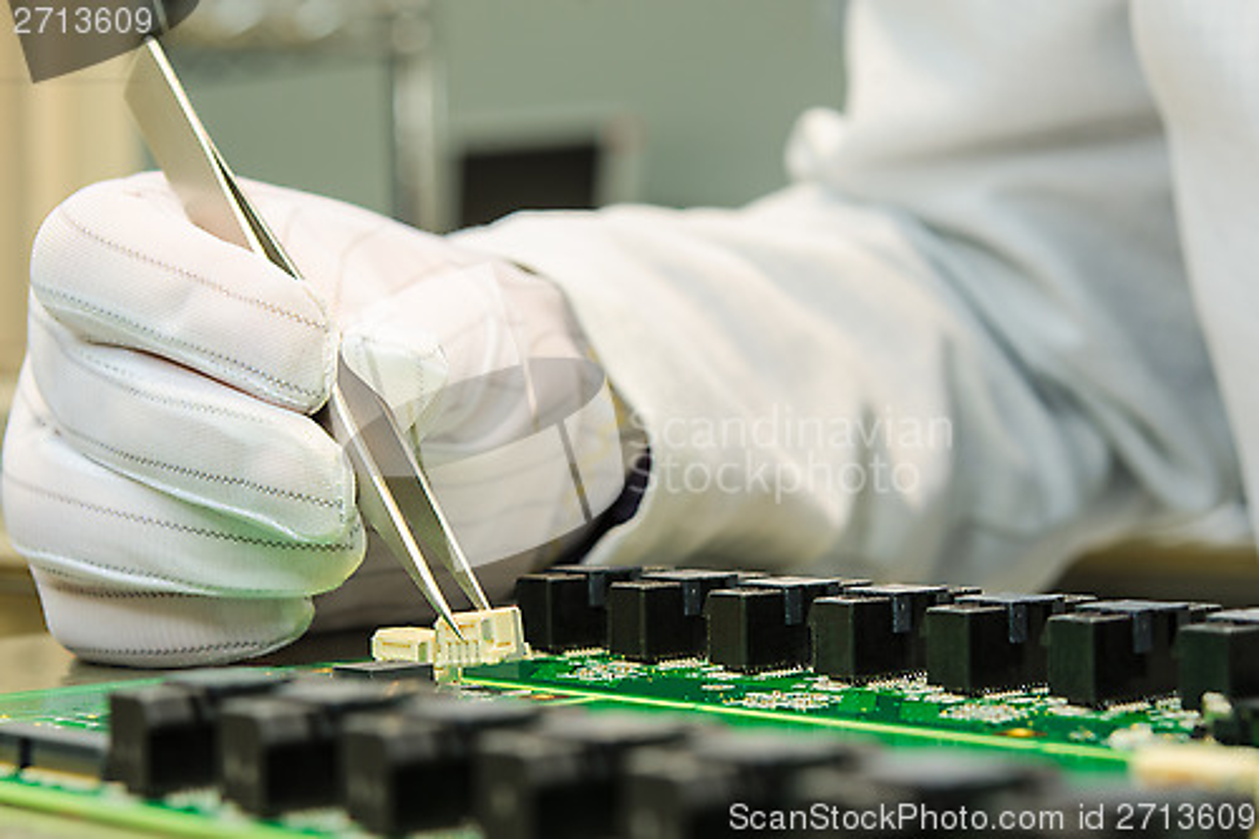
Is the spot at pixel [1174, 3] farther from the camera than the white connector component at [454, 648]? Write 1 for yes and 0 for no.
1
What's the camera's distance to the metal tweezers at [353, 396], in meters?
approx. 0.446m
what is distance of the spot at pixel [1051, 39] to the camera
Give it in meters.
approx. 0.608m
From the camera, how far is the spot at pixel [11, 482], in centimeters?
approx. 48.1cm
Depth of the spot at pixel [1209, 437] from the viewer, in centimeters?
approx. 62.1cm
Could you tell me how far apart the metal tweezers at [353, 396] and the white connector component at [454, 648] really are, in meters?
approx. 0.050m
